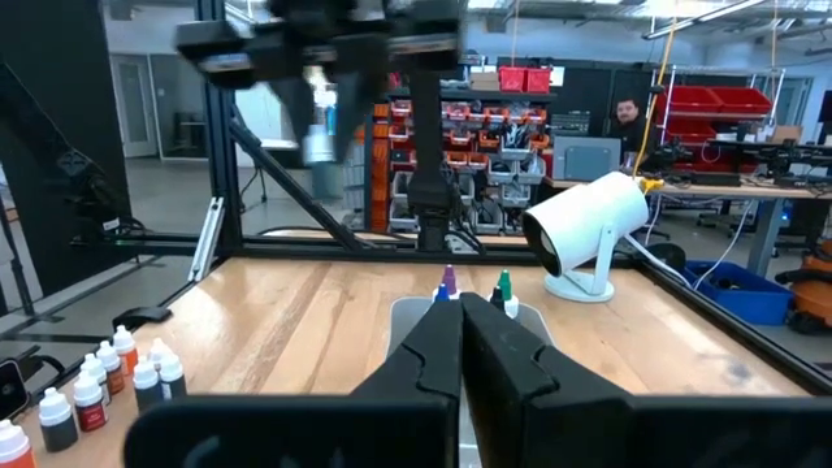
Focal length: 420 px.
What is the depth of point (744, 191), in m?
2.237
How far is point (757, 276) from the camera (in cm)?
238.8
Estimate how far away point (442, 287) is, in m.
0.365
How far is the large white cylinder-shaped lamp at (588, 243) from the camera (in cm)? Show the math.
Real size ≈ 15.5 cm
Edges: (543, 263), (646, 220)
Size in the image = √((646 - 543)² + (263 - 220)²) = 112 px
Distance = focal length × real size / size in the image = 420 × 15.5 / 112 = 58.1 cm
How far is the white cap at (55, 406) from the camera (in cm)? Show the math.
Real size ≈ 2.5 cm
Edges: (55, 389), (55, 424)
Size in the image = 424 - 389 = 35 px
Distance = focal length × real size / size in the image = 420 × 2.5 / 35 = 30.0 cm
